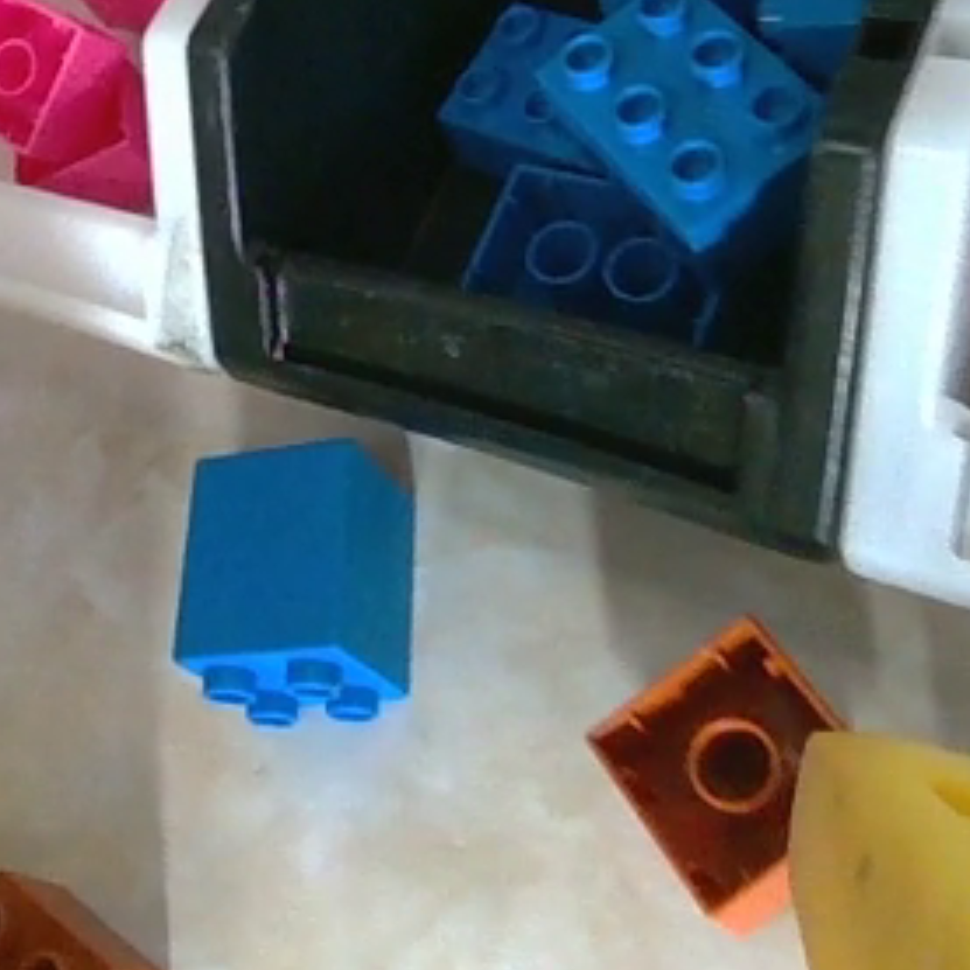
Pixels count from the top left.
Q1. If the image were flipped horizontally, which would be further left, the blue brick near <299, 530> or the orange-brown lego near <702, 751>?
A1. the orange-brown lego

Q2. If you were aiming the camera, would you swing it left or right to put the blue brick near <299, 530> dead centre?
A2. left

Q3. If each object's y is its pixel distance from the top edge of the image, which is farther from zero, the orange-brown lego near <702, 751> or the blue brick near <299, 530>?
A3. the orange-brown lego

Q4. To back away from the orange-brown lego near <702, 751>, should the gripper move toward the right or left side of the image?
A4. left

